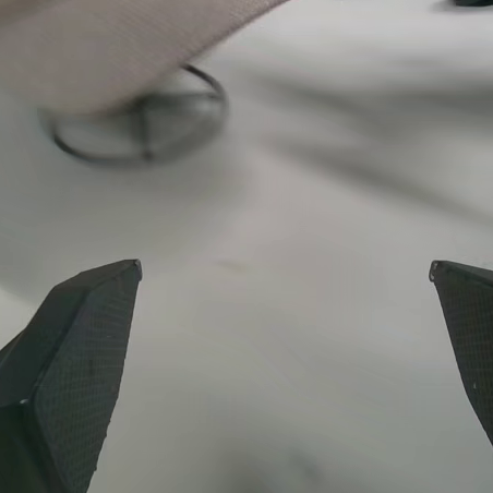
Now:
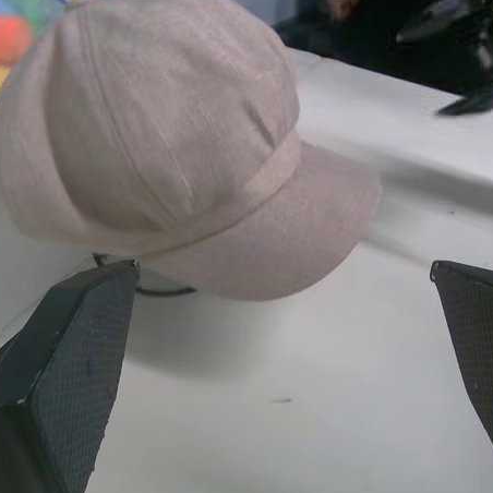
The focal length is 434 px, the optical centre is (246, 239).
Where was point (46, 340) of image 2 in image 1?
on the gripper
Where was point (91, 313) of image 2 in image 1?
on the gripper
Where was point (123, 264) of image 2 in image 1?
on the gripper
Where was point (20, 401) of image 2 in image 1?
on the gripper
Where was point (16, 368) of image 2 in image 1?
on the gripper
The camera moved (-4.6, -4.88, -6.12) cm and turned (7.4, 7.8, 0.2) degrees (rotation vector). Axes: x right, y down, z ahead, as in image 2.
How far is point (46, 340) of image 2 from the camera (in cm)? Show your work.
Same point in image 1: it moves with the camera, so can't triangulate
Depth by eye: about 6.4 cm
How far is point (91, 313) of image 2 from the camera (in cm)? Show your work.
Same point in image 1: it moves with the camera, so can't triangulate
Depth by eye: about 7.5 cm
